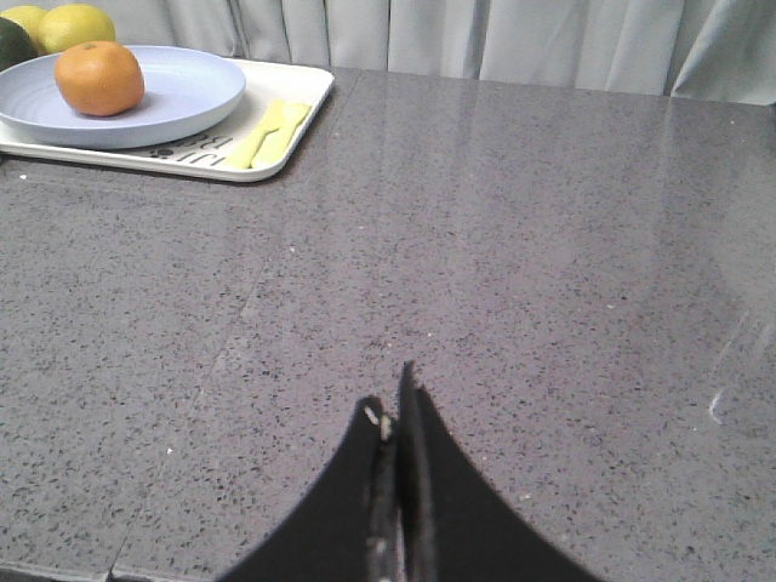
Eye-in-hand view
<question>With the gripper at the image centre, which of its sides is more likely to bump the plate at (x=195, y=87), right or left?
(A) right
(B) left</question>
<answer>(B)</answer>
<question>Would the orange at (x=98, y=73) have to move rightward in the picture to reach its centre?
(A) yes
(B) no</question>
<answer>(A)</answer>
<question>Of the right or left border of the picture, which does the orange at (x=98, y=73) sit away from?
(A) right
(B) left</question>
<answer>(A)</answer>
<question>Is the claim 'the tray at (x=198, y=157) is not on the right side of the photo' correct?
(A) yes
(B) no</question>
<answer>(A)</answer>
